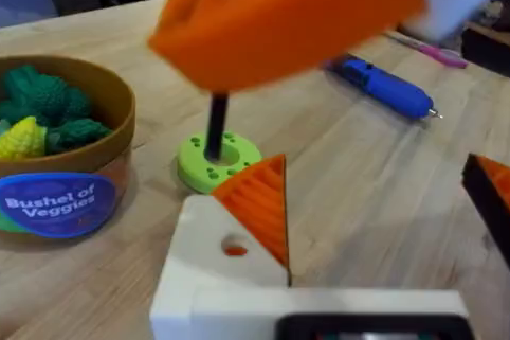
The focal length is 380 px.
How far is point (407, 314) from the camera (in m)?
0.080
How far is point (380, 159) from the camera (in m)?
0.496
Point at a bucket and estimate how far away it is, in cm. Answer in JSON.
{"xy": [48, 196], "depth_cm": 25.6}
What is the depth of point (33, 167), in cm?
23.6
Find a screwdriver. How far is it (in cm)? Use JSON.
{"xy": [390, 90], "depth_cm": 59.2}
